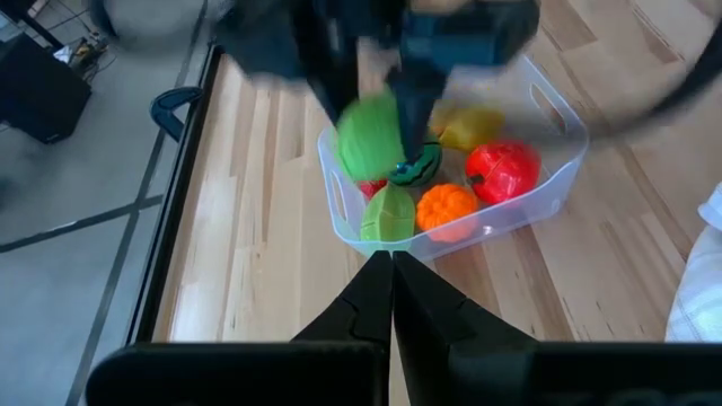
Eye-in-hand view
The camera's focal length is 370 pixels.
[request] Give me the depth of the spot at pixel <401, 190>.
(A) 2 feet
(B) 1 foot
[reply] B
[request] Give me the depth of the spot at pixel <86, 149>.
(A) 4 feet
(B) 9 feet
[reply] B
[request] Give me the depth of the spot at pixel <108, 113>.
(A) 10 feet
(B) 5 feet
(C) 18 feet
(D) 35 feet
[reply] A
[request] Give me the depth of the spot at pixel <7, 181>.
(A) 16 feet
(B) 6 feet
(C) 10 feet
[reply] C
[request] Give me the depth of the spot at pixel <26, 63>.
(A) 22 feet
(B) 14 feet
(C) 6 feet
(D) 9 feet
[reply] D
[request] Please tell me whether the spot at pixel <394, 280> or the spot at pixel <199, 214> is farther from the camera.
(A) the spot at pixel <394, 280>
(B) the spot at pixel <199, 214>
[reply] B
